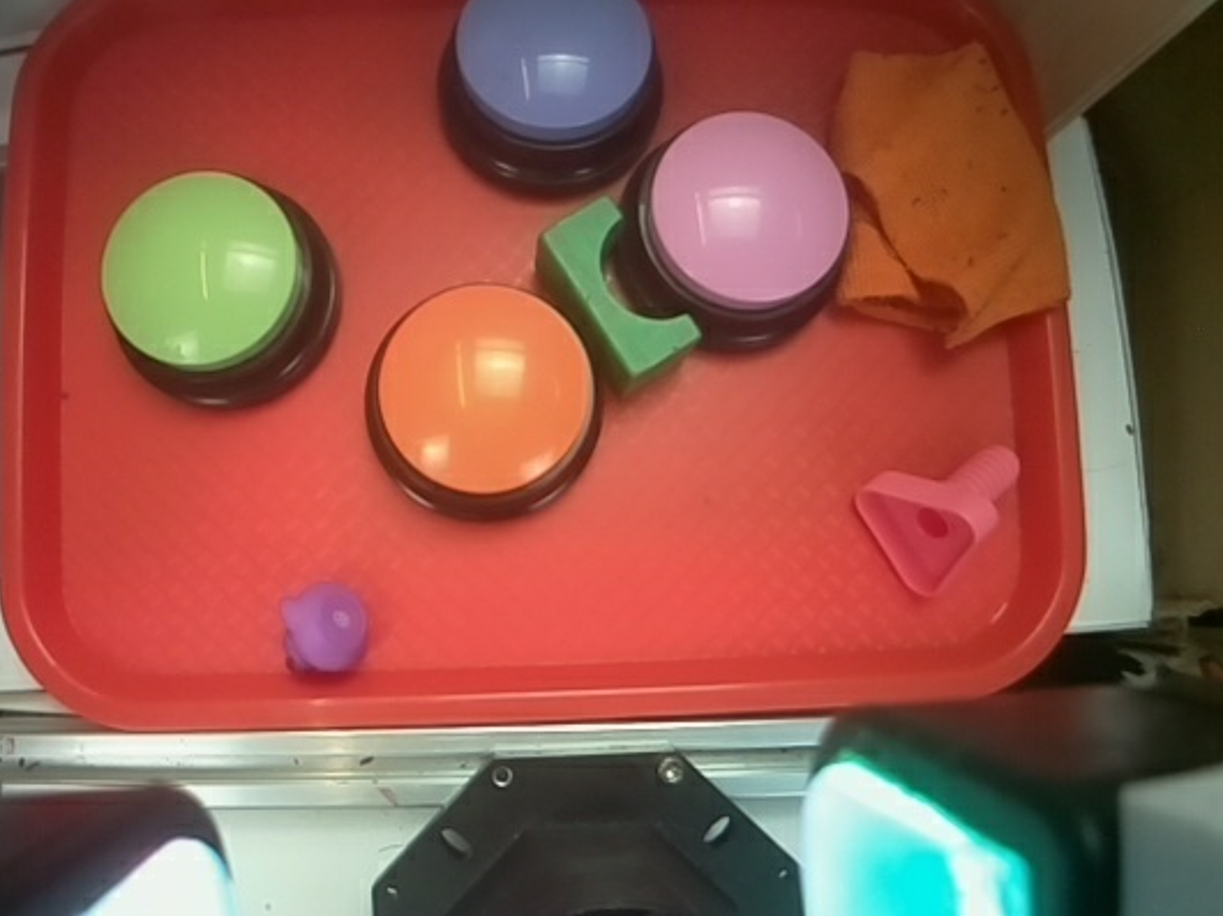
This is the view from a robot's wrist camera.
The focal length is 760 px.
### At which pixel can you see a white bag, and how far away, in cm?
The camera can't see the white bag from here.

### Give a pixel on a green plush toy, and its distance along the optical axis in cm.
There isn't a green plush toy in this view.

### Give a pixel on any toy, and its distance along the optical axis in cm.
(324,626), 26.5 centimetres

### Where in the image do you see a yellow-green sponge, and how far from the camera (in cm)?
I don't see the yellow-green sponge anywhere in the frame.

